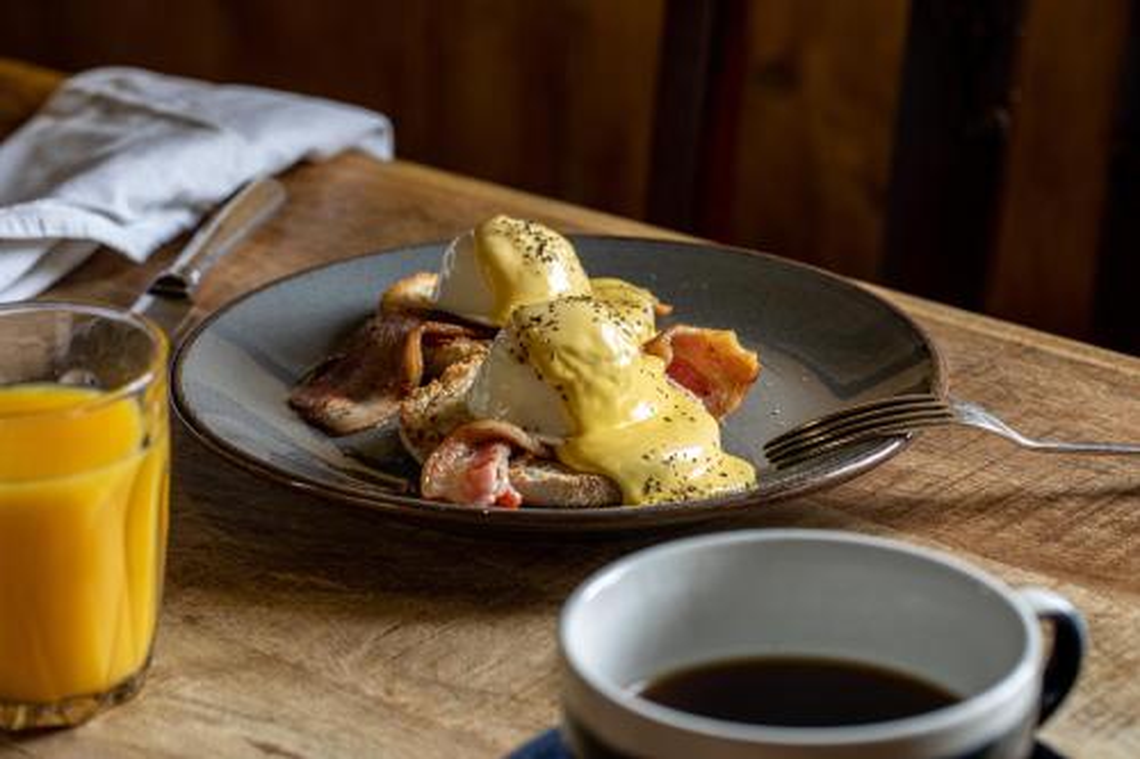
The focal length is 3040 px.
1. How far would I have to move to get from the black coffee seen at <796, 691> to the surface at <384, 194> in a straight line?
572 millimetres
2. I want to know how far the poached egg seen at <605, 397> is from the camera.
948 millimetres
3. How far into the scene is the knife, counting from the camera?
1180 millimetres
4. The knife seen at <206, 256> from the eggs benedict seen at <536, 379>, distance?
267 millimetres
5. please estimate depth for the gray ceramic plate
1133 millimetres
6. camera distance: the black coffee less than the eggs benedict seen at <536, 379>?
Yep
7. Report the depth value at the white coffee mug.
761 millimetres
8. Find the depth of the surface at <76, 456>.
815 millimetres
